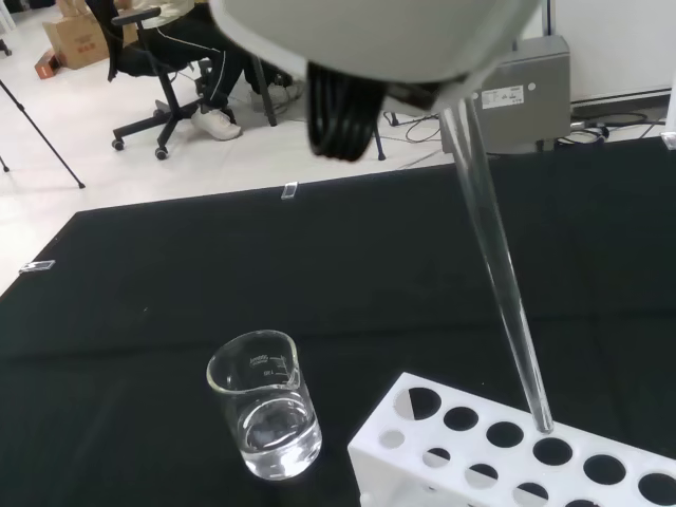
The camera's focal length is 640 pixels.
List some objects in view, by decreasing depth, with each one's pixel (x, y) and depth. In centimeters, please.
cardboard box: [78, 41]; 540.0 cm
cardboard box: [48, 64]; 534.5 cm
black office chair: [135, 60]; 322.7 cm
cardboard box: [130, 31]; 321.9 cm
gray metal box: [526, 99]; 227.5 cm
glass beaker: [257, 379]; 52.0 cm
white test tube rack: [427, 443]; 39.1 cm

